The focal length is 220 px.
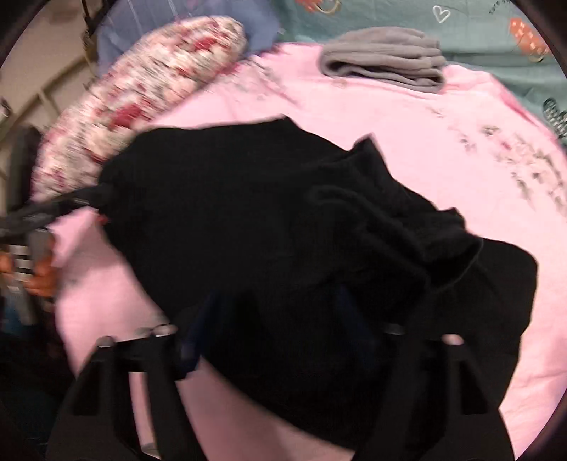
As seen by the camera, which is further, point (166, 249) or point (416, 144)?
point (416, 144)

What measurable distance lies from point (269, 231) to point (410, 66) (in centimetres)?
41.1

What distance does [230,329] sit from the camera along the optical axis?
0.118 metres

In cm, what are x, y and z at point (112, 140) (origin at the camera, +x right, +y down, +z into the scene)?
(-33.8, -18.6, 31.2)

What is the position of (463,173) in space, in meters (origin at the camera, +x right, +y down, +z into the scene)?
(0.238, -0.076, 0.200)

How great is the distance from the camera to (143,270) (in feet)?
0.489

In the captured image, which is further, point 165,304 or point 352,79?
point 352,79

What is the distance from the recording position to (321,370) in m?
0.098

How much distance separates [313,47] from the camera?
0.432 meters

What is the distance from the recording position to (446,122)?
24.6 centimetres

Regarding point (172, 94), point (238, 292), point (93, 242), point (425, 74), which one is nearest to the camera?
point (238, 292)

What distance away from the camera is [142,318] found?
0.460 feet

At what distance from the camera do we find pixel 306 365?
10.1 cm

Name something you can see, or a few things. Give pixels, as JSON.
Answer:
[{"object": "black pants", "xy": [284, 231]}]

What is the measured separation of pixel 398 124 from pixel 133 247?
1.178 feet

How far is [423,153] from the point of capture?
22.5 centimetres

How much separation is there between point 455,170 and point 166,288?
1.108 ft
